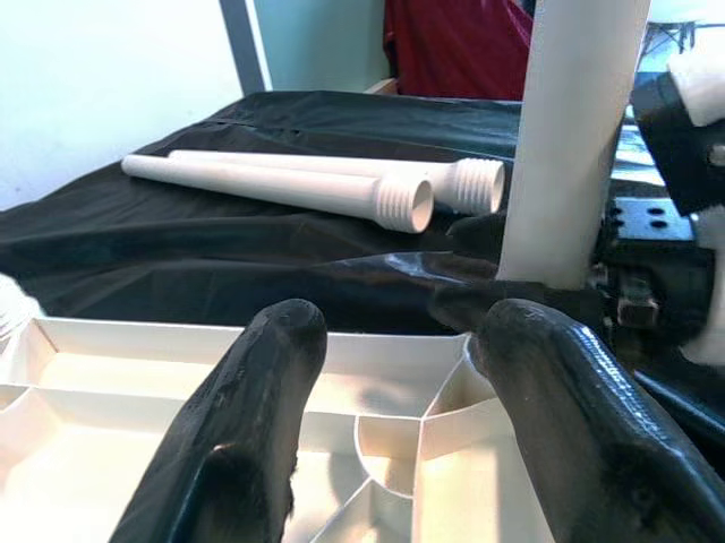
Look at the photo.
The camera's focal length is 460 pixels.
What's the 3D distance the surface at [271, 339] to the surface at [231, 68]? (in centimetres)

approximately 85.8 centimetres

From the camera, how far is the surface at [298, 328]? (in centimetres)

approximately 8.6 centimetres

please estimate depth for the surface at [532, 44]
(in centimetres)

approximately 17.1 centimetres

